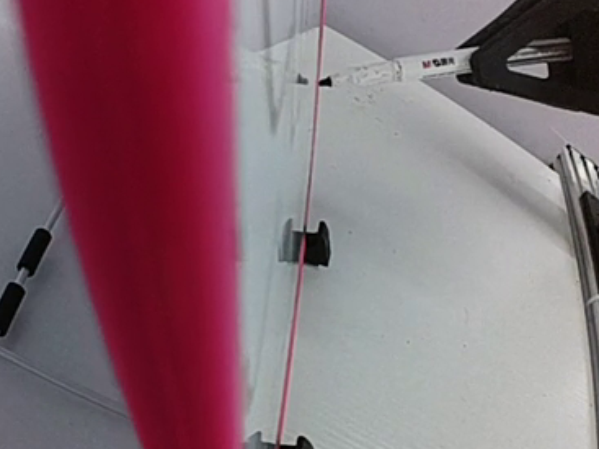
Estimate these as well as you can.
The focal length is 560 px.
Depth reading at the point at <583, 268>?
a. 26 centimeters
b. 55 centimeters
b
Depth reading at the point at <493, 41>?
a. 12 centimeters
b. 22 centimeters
b
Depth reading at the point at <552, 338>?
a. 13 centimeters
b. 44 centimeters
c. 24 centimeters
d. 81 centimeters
b
